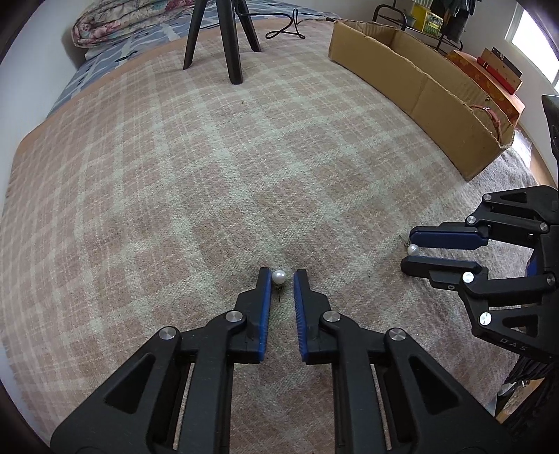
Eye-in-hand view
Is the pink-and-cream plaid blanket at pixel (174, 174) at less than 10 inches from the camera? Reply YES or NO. YES
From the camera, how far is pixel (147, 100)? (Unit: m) around 0.196 meters
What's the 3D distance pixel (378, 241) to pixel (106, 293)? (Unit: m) around 0.194 meters
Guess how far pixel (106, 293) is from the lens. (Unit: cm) around 10.8 centimeters
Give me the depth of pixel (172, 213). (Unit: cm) around 13.5 centimeters
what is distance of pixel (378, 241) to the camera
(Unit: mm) around 133 millimeters
